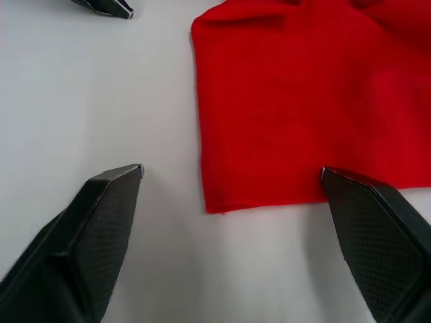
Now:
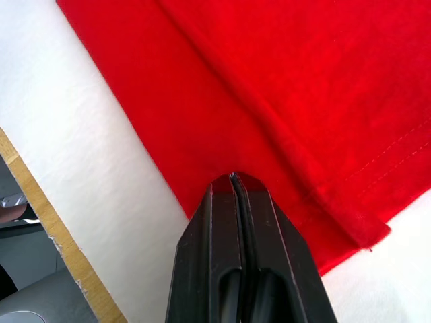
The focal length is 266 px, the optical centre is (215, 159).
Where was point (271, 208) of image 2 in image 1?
on the gripper
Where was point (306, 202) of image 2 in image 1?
out of view
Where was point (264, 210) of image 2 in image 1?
on the gripper
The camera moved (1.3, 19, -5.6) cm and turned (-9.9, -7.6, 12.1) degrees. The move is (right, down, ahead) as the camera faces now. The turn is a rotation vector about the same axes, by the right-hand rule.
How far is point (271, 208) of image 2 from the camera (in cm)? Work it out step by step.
Same point in image 1: it moves with the camera, so can't triangulate
Depth by eye ~ 7.0 cm
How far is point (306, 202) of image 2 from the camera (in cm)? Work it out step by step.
Same point in image 1: out of view, so can't triangulate
Depth by eye ~ 9.1 cm
